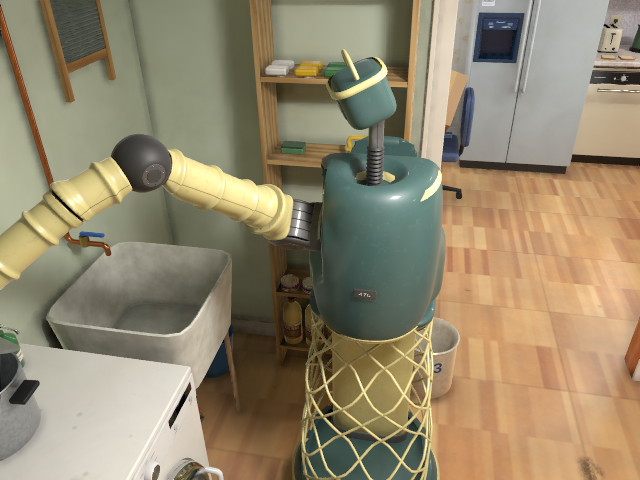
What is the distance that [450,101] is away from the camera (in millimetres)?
3744

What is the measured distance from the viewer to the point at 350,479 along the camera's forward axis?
197.6 centimetres

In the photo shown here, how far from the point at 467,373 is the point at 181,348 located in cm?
155.0

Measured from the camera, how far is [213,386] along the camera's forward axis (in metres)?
2.67

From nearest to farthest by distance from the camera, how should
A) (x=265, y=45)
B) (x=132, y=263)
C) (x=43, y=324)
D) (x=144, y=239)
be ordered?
1. (x=43, y=324)
2. (x=265, y=45)
3. (x=132, y=263)
4. (x=144, y=239)

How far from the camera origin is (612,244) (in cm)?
370.2

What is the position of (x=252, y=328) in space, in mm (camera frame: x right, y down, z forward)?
(-368, 482, 2969)

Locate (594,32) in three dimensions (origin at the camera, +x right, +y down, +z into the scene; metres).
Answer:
(2.022, -1.528, 4.015)

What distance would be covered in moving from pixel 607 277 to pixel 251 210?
9.394 feet

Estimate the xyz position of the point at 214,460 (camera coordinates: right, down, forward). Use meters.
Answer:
(-0.447, 0.934, 2.309)

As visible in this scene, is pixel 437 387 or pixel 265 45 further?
pixel 437 387

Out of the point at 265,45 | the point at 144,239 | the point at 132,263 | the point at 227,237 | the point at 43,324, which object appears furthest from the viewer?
the point at 227,237

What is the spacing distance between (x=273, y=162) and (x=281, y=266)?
23.41 inches

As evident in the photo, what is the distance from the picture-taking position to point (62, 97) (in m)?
1.85

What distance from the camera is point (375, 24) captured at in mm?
2053

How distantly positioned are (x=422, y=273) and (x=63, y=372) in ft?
3.51

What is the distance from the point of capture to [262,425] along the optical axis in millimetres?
2460

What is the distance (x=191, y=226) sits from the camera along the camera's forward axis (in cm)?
271.0

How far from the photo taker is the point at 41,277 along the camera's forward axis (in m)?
1.82

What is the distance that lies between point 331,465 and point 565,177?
3.56 meters

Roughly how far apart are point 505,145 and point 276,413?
3143mm
